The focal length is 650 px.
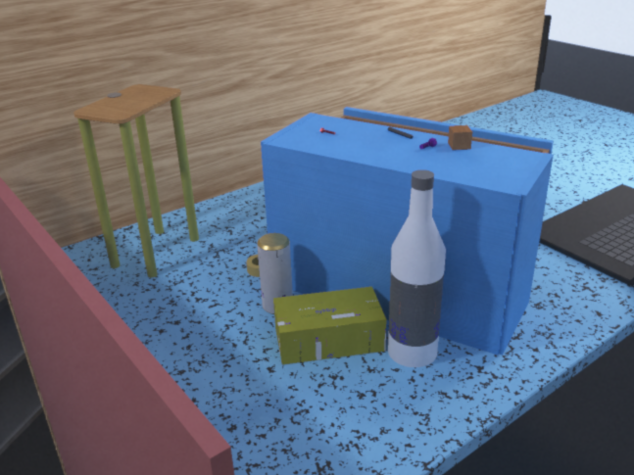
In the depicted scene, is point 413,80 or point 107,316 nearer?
point 107,316

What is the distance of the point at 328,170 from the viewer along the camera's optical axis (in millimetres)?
999

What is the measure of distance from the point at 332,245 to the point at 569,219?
568 millimetres

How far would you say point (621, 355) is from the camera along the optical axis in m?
2.079

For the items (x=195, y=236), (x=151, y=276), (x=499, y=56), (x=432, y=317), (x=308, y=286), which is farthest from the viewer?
(x=499, y=56)

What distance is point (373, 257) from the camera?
3.378ft

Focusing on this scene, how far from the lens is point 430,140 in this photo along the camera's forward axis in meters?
1.007

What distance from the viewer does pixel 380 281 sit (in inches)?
41.14

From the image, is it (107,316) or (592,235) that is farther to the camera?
(592,235)

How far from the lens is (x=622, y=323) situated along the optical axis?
3.442 feet

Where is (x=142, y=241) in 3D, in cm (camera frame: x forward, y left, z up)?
(117.0, 31.4, -0.7)

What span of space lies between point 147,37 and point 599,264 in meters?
0.972

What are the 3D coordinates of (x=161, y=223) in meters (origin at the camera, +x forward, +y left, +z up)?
(1.343, 0.322, 0.028)

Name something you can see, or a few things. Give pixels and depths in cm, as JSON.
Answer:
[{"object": "can", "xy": [274, 268], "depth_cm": 104.7}, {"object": "bottle", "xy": [416, 280], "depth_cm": 89.5}, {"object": "box", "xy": [329, 325], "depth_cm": 96.6}]

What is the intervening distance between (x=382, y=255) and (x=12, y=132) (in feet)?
2.384

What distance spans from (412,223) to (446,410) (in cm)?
26.4

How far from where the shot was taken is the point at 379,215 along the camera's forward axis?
38.88 inches

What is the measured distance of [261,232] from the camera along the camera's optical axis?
1.345 meters
